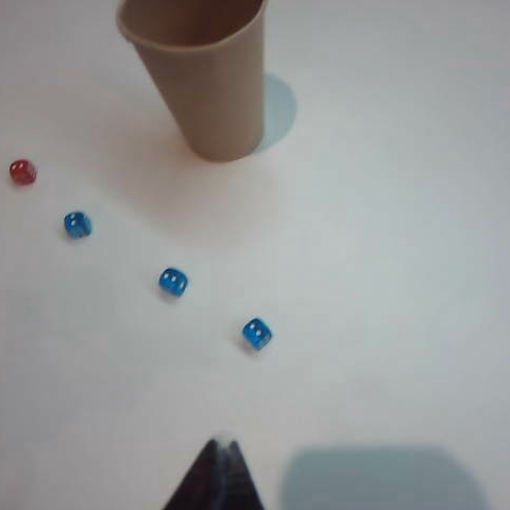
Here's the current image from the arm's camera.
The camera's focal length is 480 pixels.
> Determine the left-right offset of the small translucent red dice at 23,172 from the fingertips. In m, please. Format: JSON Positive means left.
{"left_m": 0.152}
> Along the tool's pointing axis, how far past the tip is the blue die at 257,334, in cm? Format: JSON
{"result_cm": 12.4}
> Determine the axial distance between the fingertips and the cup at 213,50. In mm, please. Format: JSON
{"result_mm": 180}
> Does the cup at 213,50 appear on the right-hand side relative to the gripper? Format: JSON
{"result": false}
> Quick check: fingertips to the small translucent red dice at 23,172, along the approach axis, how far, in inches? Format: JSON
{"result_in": 9.0}
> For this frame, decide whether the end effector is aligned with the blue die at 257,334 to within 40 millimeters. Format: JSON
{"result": false}
